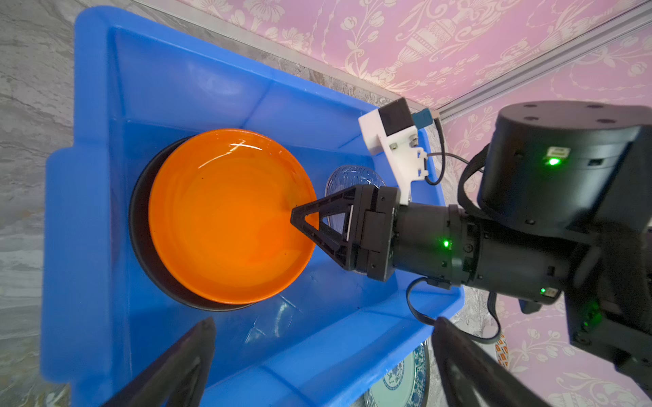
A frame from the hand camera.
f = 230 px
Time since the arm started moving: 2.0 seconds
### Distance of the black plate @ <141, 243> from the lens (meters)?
0.159

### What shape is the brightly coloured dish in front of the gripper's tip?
It is round.

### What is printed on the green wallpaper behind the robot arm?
The patterned surface behind the arm is pink, not green, and it has a pale floral design.

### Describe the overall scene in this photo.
A dark robot arm with a gripper reaches into a plastic bin that holds round dishware and a clear glass-like item. The bin rests on a grey, marble-patterned surface. Behind it is a pink surface with a pale floral pattern.

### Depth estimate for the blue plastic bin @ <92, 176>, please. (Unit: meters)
0.103

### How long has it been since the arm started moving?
2.0 seconds

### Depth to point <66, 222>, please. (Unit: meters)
0.096

